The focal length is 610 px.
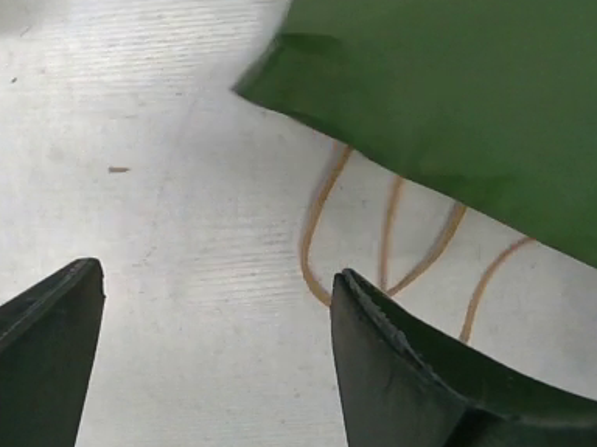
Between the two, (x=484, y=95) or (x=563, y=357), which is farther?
(x=563, y=357)

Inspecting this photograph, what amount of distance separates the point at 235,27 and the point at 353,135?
0.131 metres

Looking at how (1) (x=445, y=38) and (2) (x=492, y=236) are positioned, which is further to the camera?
(2) (x=492, y=236)

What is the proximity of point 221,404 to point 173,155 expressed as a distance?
0.536 ft

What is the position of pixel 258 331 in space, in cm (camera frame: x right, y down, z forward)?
(-2.5, 6.7, 38.5)

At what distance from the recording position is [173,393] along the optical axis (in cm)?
38.8

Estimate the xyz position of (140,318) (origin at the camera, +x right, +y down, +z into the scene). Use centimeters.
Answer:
(-9.8, 5.9, 37.3)

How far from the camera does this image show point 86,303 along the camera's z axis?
0.133 metres

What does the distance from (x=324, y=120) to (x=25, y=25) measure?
191 mm

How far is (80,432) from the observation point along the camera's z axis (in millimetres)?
387

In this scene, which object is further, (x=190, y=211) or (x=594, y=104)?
(x=190, y=211)

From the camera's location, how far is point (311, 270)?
1.244 feet

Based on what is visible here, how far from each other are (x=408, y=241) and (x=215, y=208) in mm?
119

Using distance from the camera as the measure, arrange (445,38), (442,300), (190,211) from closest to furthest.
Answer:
(445,38)
(190,211)
(442,300)

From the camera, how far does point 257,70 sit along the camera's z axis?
0.240 meters

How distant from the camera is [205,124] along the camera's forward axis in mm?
349

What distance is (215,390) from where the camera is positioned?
39.1 cm

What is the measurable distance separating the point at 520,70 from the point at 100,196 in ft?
0.763

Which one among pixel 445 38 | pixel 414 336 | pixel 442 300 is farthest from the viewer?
pixel 442 300

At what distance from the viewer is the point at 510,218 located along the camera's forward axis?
10.45 inches

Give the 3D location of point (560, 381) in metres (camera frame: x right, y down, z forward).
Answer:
(0.170, 0.103, 0.419)

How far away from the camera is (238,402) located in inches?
15.56
